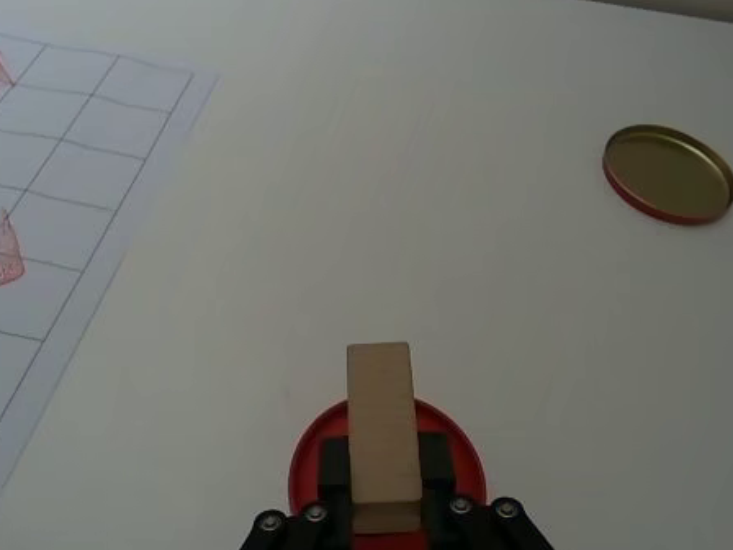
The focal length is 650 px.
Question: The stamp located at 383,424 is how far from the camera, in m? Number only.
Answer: 0.167

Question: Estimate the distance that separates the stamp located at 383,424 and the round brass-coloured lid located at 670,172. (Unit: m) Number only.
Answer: 0.224

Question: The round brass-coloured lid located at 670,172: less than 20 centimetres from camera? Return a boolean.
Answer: False

